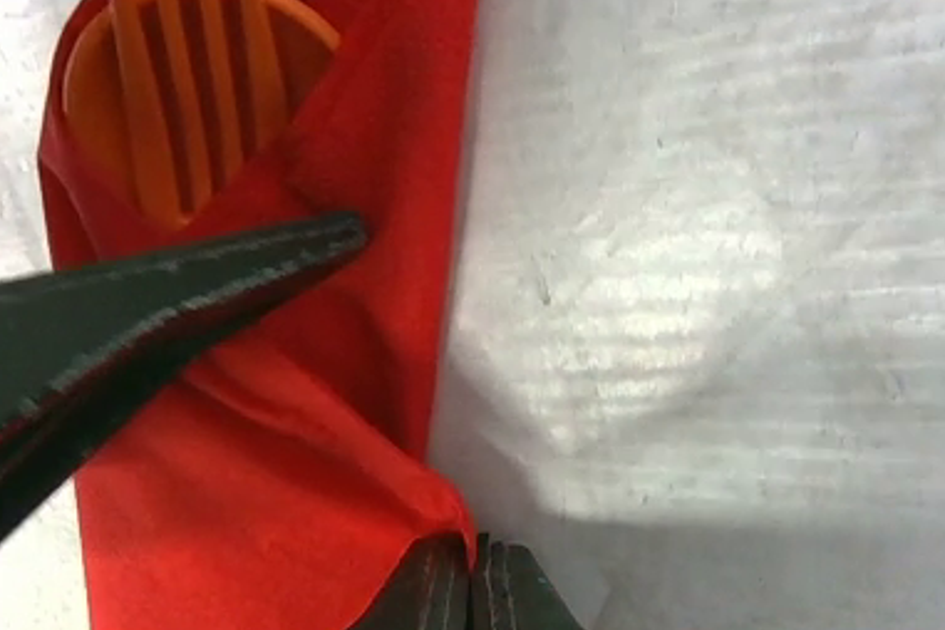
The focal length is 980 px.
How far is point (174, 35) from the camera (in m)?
0.124
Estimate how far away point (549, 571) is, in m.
0.147
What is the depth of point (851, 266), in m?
0.107
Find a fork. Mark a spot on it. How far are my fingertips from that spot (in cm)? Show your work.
Where the fingertips would meet: at (454, 549), depth ≈ 14.9 cm
Fork: at (207, 50), depth ≈ 12.5 cm
Forward = object depth − fingertip depth = 12.5 − 14.9 = -2.4 cm
Right of the fingertips ≈ -3.1 cm
Down from the fingertips ≈ -6.7 cm
Total distance = √(forward² + right² + down²) = √((-2.4)² + (-3.1)² + (-6.7)²) = 7.8 cm
